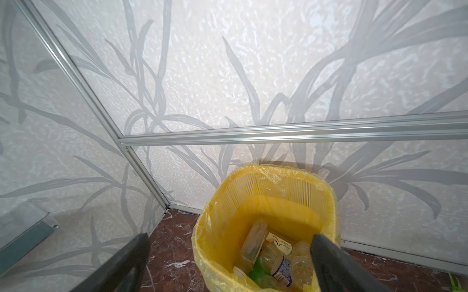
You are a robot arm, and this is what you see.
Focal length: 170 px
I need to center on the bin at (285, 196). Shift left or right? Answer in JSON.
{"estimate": "right"}
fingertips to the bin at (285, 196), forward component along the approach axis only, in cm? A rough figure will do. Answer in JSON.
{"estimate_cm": 27}
